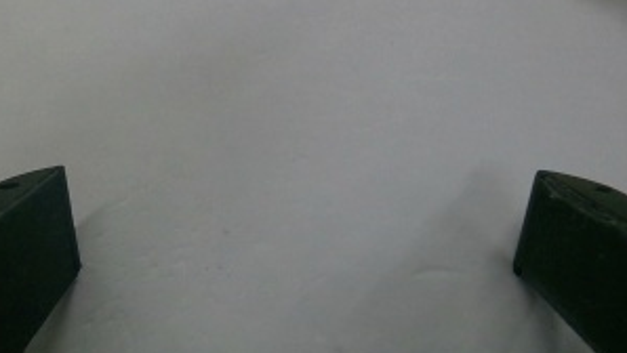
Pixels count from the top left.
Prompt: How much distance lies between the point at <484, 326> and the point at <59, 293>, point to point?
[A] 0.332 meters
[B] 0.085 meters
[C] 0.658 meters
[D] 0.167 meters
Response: B

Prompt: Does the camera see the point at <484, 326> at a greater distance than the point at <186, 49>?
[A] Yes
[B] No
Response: B

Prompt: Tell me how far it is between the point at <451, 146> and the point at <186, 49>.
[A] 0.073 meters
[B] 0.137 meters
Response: A

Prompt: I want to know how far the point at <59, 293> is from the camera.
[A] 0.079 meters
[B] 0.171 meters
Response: A

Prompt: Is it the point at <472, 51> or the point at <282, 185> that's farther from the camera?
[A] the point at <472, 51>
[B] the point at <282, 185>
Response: A

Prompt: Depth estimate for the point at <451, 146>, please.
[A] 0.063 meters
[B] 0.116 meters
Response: B

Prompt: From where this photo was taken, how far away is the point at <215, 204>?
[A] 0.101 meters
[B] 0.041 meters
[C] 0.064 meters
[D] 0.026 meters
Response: A

